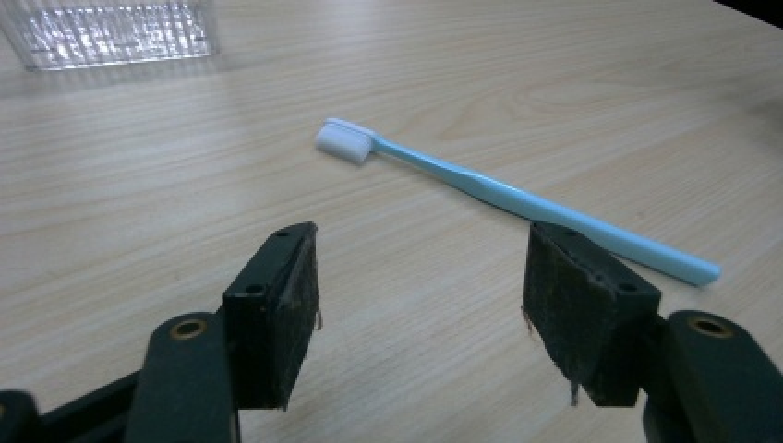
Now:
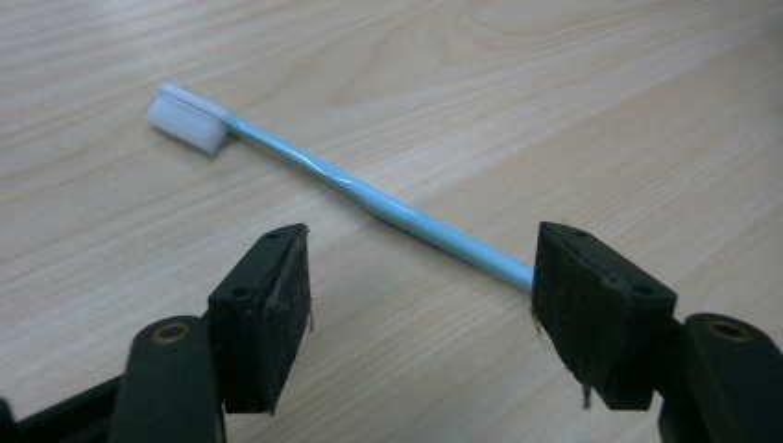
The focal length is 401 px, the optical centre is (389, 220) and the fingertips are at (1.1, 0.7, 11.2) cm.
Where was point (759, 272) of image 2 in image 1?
out of view
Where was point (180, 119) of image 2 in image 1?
[340, 136]
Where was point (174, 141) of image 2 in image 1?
[332, 155]
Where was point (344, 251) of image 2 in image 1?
[458, 231]
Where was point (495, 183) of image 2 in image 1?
[575, 188]
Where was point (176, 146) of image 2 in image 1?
[334, 159]
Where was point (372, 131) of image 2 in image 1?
[472, 155]
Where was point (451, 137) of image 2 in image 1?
[532, 160]
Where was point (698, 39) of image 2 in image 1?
[699, 109]
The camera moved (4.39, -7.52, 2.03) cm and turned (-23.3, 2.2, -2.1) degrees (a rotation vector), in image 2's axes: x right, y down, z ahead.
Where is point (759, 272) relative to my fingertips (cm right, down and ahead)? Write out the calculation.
In image 1: out of view, so can't triangulate
Estimated depth ≈ 16.7 cm
Right of the camera ≈ 15.6 cm
Down from the camera ≈ 2.2 cm
Offset = (right, down, depth) − fingertips = (15.6, 2.2, 16.7) − (1.1, 0.7, 11.2) = (14.5, 1.5, 5.5) cm
Between the fingers? no
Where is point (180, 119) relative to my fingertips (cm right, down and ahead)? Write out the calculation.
In image 1: (340, 136)
Lens distortion: small
Without the rotation = (340, 136) rotated by (23.3, -2.2, 2.1) degrees = (320, -66)
Shift in y = -66 − 119 = -185 px
Pixels from centre = -66 − 220 = -286 px
Depth = (focal length × move down − pixels from centre × move ahead) ÷ shift = (401 × (-7.52) − (-286) × 2.03) ÷ (-185) = (-3015.52 − (-580.58)) ÷ (-185) = -2434.94 ÷ (-185) = 13.2 cm
Right of the camera = (x − centre x) × depth ÷ focal length = (180 − 389) × 13.2 ÷ 401 = -6.9 cm
Down from the camera = (y − centre y) × depth ÷ focal length = (119 − 220) × 13.2 ÷ 401 = -3.3 cm
Offset = (right, down, depth) − fingertips = (-6.9, -3.3, 13.2) − (1.1, 0.7, 11.2) = (-8.0, -4.0, 2.0) cm
Between the fingers? no
